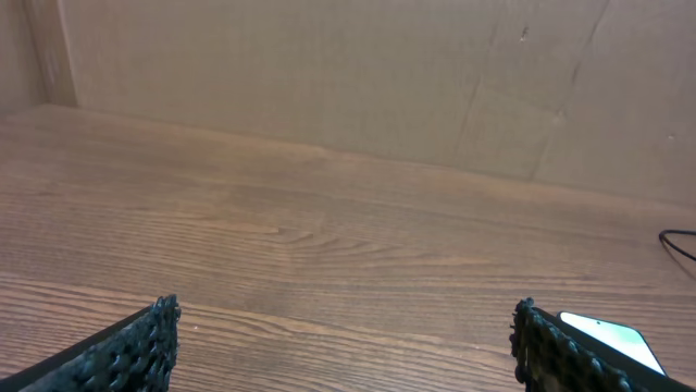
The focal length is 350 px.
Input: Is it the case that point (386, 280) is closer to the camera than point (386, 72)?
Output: yep
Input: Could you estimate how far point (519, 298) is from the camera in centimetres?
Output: 35.9
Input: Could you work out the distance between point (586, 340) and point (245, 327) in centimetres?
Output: 26.4
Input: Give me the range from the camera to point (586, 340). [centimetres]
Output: 7.2
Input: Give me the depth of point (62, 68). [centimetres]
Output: 60.1
